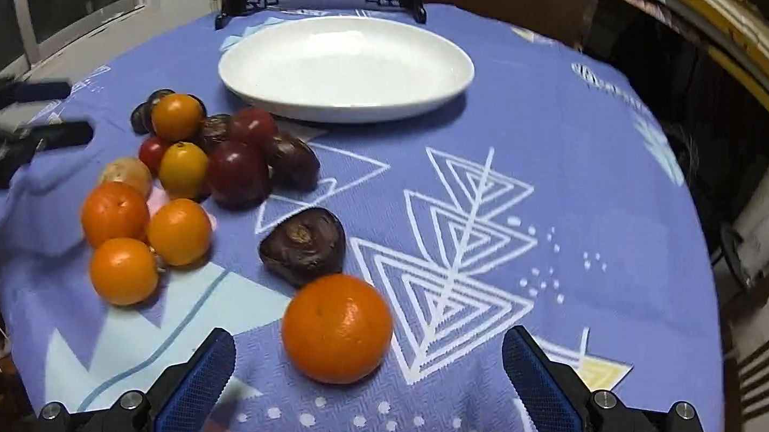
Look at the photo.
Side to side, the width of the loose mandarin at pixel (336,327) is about 1.6 inches.
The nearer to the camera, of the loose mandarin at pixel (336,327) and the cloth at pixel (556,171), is the loose mandarin.
